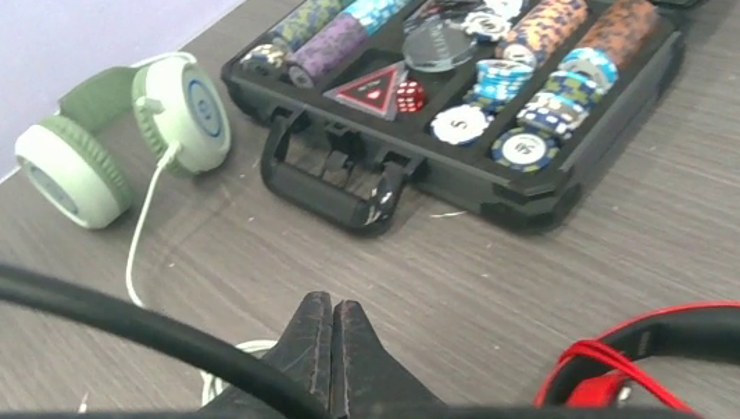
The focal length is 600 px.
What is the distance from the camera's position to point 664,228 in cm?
39.5

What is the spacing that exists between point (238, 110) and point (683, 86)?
0.39 metres

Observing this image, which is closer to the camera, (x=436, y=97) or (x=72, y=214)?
(x=436, y=97)

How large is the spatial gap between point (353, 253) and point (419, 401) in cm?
35.9

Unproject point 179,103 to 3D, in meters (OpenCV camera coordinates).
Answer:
(-0.150, -0.083, 0.472)

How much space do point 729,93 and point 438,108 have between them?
8.67 inches

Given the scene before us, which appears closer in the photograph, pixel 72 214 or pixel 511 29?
pixel 511 29

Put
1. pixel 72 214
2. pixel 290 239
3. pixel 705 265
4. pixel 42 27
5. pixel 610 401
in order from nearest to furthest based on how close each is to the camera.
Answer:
pixel 610 401 → pixel 705 265 → pixel 290 239 → pixel 72 214 → pixel 42 27

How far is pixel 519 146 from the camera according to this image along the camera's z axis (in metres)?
0.41

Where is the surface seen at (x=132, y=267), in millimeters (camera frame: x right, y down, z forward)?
(-195, 47, 481)

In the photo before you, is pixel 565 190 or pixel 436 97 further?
pixel 436 97

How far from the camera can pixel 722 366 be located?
327 mm

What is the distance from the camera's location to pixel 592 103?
0.41 metres

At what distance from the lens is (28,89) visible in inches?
26.76

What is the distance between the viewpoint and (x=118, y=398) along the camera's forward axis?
0.40 metres

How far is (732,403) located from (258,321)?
28.7 cm

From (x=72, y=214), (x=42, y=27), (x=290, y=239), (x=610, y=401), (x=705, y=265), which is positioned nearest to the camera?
(x=610, y=401)

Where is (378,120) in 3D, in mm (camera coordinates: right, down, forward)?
(6, -66, 451)

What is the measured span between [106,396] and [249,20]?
0.47m

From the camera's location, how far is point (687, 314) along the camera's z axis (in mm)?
316

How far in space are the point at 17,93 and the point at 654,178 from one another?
657 millimetres

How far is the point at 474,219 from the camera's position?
43.5 cm

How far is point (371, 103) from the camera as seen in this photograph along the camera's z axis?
18.51 inches
